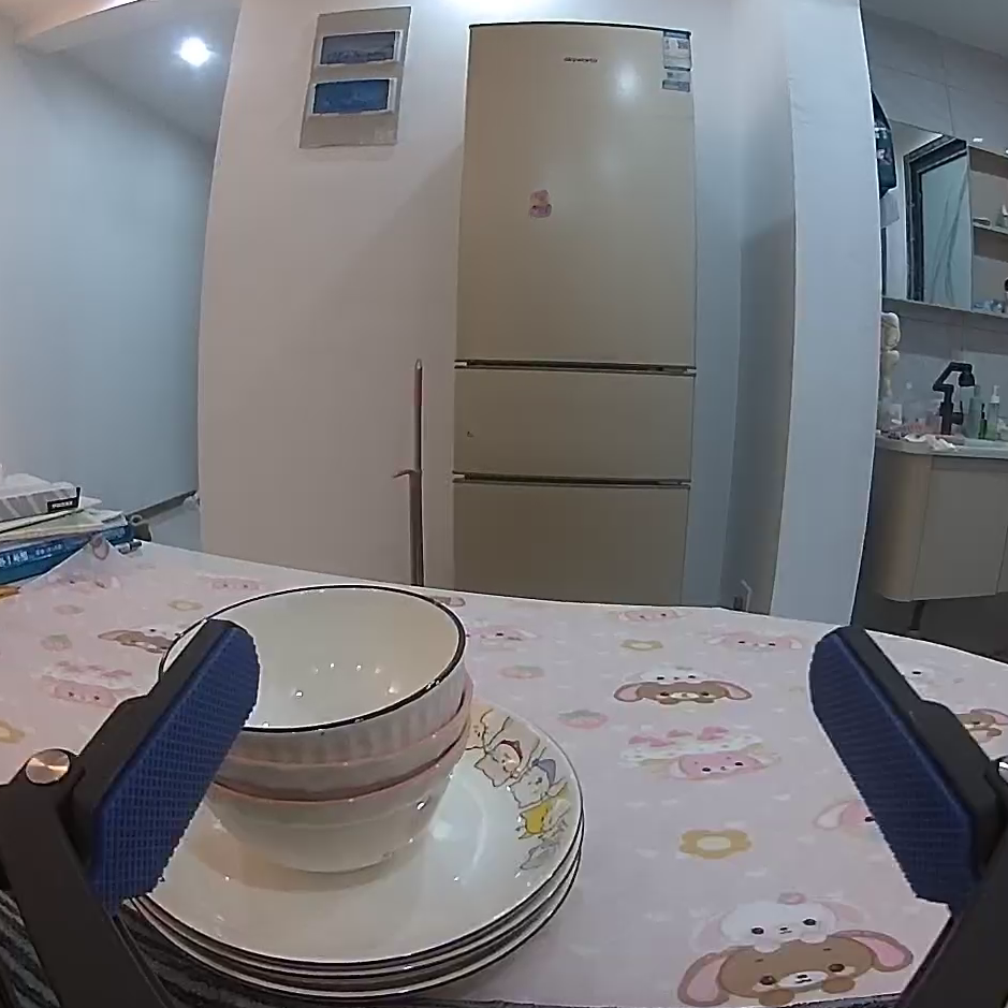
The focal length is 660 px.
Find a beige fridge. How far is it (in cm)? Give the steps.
Position in the image: (575, 375)
Opposite edges: (459, 308), (694, 315)
Size in the image = sqrt((694 - 459)^2 + (315 - 308)^2) = 235 px
True size ≈ 51.5 cm
Depth = focal length * true size / size in the image = 660 * 51.5 / 235 = 144.6 cm
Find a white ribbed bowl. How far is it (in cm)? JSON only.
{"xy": [361, 675], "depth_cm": 25.6}
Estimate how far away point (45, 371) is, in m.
2.470
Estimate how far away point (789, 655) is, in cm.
51.0
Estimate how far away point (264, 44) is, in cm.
185.2
